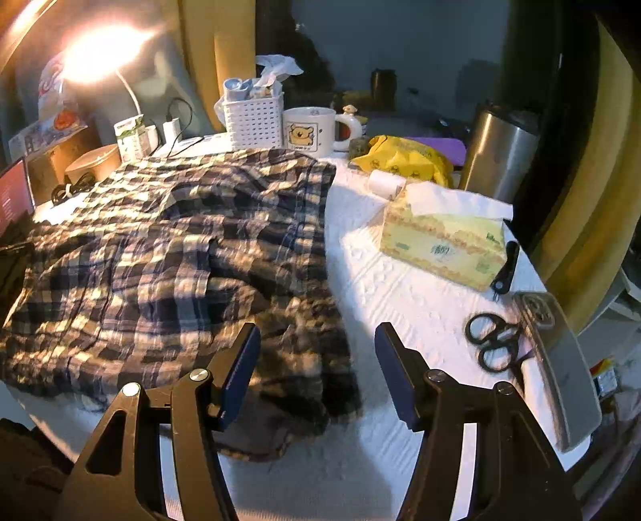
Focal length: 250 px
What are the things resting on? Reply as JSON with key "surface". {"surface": "table with a white cover"}
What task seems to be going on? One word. Folding
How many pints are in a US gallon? There are 8 pints in a US gallon.
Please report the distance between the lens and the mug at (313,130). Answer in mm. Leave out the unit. 377
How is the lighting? Dim, with one bright lamp
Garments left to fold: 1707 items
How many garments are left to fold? 1707 items
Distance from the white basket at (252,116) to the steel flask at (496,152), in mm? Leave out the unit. 367
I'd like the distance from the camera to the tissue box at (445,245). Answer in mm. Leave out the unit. 198
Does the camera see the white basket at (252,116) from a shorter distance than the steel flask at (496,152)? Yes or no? no
